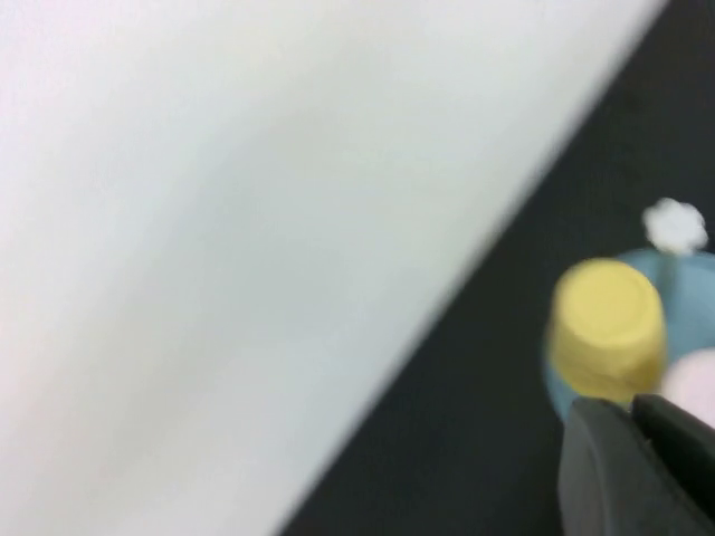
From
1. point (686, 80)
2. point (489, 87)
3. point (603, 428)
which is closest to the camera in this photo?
point (603, 428)

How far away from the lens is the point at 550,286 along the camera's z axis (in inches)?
22.64

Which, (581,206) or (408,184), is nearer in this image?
(408,184)

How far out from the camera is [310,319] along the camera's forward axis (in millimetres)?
462

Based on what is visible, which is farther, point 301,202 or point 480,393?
point 480,393

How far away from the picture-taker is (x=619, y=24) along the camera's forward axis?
2.016 ft

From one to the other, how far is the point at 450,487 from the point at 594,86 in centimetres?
38.4

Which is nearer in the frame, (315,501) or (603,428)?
(603,428)

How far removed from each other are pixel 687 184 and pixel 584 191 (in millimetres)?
80

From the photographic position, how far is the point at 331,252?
444 millimetres

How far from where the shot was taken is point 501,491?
525 mm

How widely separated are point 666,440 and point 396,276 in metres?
0.43

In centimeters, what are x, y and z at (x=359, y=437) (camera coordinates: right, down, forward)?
(-0.1, 13.7, 57.5)

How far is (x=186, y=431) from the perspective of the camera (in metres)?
0.42

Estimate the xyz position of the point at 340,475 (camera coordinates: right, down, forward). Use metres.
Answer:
(-0.017, 0.167, 0.567)

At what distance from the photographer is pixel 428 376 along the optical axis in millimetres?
577

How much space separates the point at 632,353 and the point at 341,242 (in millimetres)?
192

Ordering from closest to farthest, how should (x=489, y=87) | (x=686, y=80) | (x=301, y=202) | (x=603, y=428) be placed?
1. (x=603, y=428)
2. (x=301, y=202)
3. (x=489, y=87)
4. (x=686, y=80)

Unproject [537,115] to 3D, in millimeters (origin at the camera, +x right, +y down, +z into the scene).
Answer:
(151, -136, 582)

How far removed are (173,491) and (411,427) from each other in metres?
0.21

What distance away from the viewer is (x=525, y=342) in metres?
0.56

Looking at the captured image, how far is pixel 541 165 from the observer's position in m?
0.62

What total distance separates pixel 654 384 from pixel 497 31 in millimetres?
257
